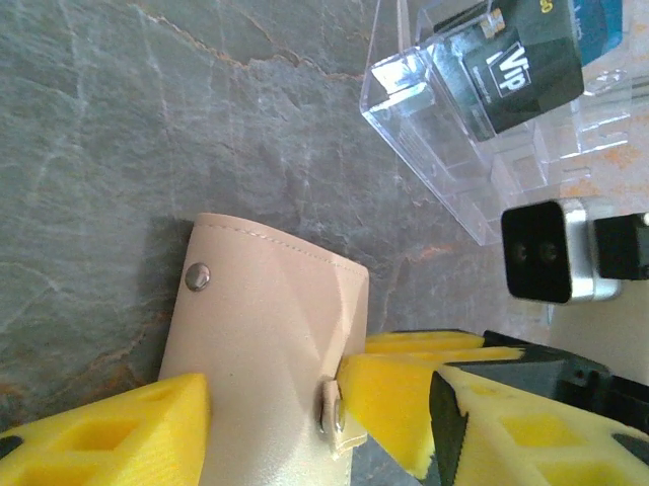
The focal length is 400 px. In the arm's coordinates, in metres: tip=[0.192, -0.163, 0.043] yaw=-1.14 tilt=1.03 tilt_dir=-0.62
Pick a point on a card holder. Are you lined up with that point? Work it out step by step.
Card holder: at (264, 333)
Spot straight below the gripper: (275, 378)
Offset right in the picture ≈ -0.004 m
Offset up in the picture ≈ 0.012 m
Picture right, in the arm's axes = (cos(yaw), sin(yaw)) = (cos(-1.14), sin(-1.14)) = (0.418, -0.909)
Picture up, in the arm's axes = (-sin(yaw), cos(yaw)) = (0.909, 0.418)
Move = offset right * picture right + offset up * picture up = -0.004 * (0.418, -0.909) + 0.012 * (0.909, 0.418) = (0.009, 0.009) m
Target = tip + move = (0.192, -0.163) + (0.009, 0.009) = (0.201, -0.154) m
Length of the move = sqrt(0.009^2 + 0.009^2) = 0.013 m
Lined up (within 0.02 m)? 0.013 < 0.02, so yes
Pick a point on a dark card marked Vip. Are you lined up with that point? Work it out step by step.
Dark card marked Vip: at (523, 71)
Spot straight below the gripper: (275, 378)
Offset right in the picture ≈ 0.139 m
Offset up in the picture ≈ 0.116 m
Picture right, in the arm's axes = (cos(yaw), sin(yaw)) = (cos(-1.14), sin(-1.14)) = (0.418, -0.909)
Picture up, in the arm's axes = (-sin(yaw), cos(yaw)) = (0.909, 0.418)
Move = offset right * picture right + offset up * picture up = 0.139 * (0.418, -0.909) + 0.116 * (0.909, 0.418) = (0.164, -0.078) m
Target = tip + move = (0.192, -0.163) + (0.164, -0.078) = (0.356, -0.241) m
Length of the move = sqrt(0.164^2 + (-0.078)^2) = 0.182 m
Lined up (within 0.02 m)? 0.182 >= 0.02, so no
